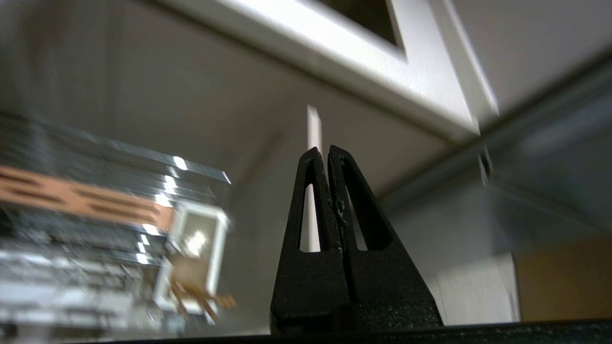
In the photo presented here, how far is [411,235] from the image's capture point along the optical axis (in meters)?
0.892

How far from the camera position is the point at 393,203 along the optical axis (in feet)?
2.736
